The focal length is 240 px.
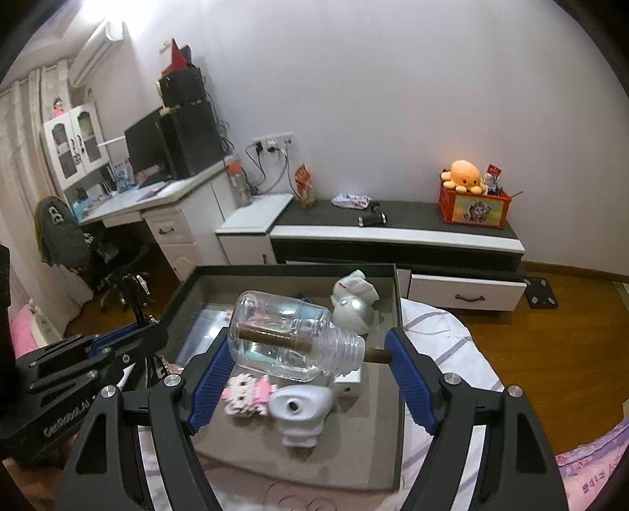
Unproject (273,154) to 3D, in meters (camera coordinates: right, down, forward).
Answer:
(-0.194, -0.618, 1.191)

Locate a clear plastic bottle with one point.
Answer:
(290, 338)

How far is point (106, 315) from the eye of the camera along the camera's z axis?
4.692 feet

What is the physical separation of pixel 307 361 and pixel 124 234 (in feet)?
6.482

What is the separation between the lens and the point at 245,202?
1301 millimetres

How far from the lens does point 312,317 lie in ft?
0.293

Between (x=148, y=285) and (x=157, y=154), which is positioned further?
(x=148, y=285)

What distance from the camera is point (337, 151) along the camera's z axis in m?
1.102

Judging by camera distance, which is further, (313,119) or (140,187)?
(140,187)

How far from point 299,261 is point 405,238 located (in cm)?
49.5

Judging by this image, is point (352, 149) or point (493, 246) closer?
point (493, 246)

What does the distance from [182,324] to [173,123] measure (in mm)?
1046

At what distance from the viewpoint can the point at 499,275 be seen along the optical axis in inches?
31.81

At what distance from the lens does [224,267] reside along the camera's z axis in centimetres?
32.2

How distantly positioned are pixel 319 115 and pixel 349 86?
0.692 feet

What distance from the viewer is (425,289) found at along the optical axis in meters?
0.970

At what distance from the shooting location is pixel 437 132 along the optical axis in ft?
2.906

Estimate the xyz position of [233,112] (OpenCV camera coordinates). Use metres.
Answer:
(-0.415, -0.856, 1.073)
